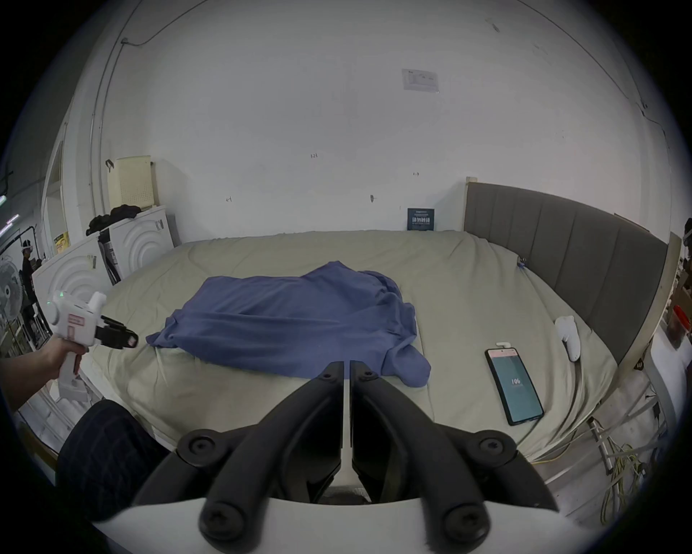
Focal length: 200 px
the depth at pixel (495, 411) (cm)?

21.4 cm.

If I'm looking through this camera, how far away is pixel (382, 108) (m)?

Looks like 0.933 m.

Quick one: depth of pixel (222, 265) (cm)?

Roughly 77.1 cm from the viewpoint.

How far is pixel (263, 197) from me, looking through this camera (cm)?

Close to 122.8 cm.

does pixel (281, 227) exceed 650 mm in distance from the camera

yes

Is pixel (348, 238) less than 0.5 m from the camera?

no

